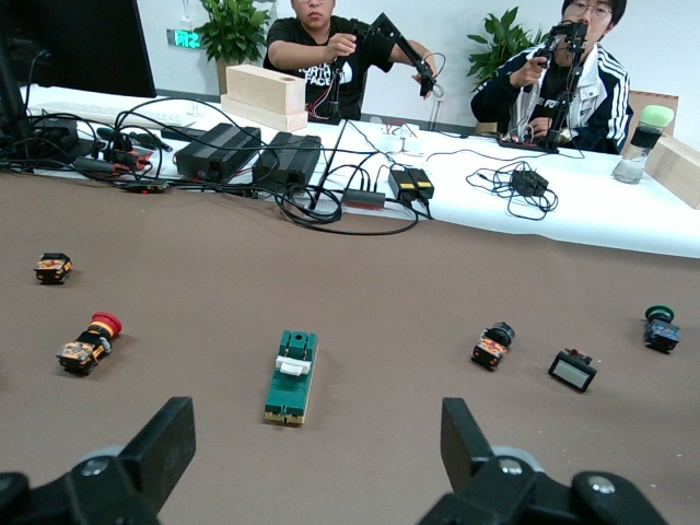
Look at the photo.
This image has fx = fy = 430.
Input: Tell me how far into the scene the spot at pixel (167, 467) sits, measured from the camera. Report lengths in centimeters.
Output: 13.0
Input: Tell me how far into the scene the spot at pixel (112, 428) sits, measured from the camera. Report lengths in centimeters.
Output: 45.4
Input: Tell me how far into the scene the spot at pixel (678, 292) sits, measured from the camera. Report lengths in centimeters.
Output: 78.2
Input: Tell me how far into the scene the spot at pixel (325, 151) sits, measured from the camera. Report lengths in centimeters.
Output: 120.0
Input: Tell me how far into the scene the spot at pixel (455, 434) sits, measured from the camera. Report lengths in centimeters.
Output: 13.1
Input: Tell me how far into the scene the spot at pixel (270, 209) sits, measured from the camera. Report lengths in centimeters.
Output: 88.3
